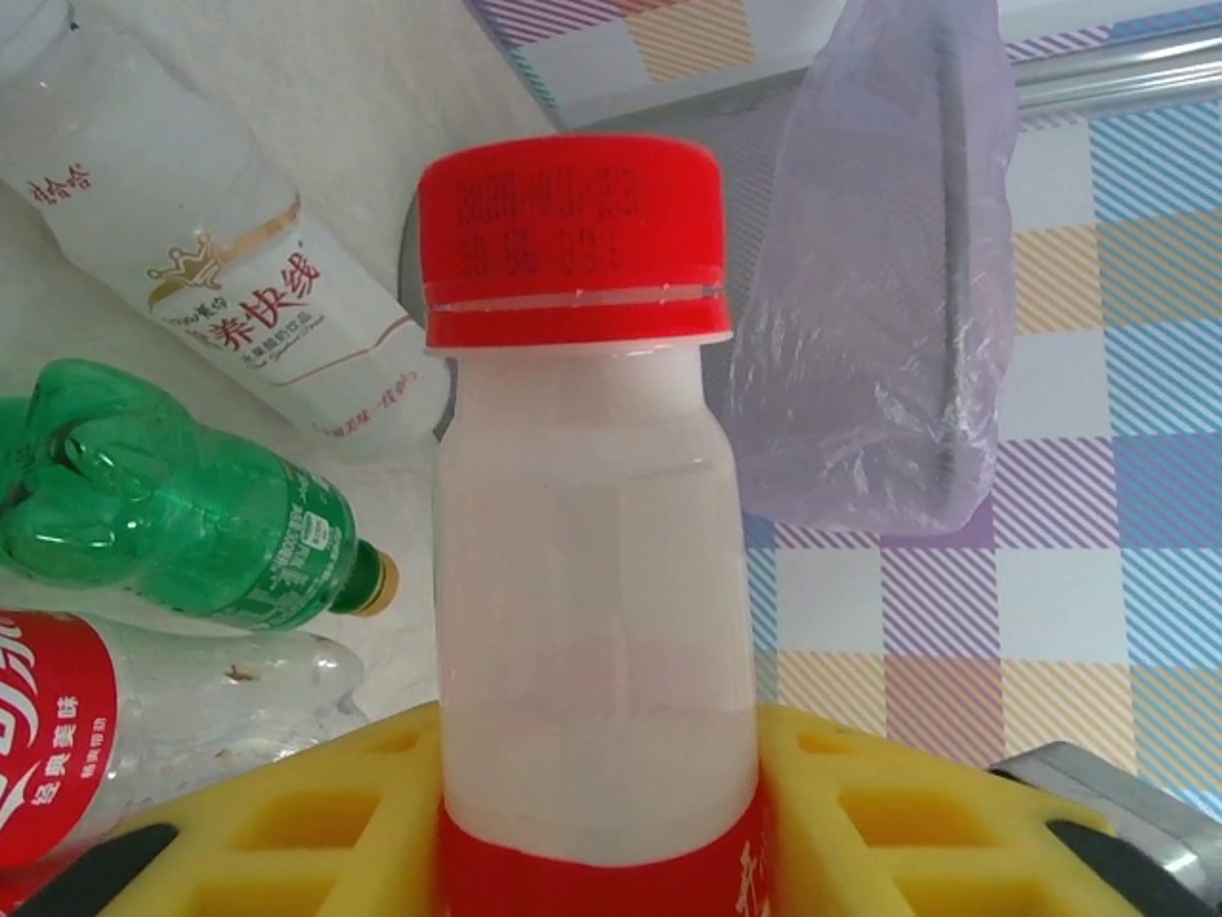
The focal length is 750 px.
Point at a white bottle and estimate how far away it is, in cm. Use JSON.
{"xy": [155, 190], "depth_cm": 20.6}
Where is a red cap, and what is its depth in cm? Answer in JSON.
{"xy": [579, 237], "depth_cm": 6.3}
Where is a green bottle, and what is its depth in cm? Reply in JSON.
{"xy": [146, 501], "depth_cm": 20.3}
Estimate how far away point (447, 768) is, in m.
0.072
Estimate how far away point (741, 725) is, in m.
0.075
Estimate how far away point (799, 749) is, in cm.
7.6
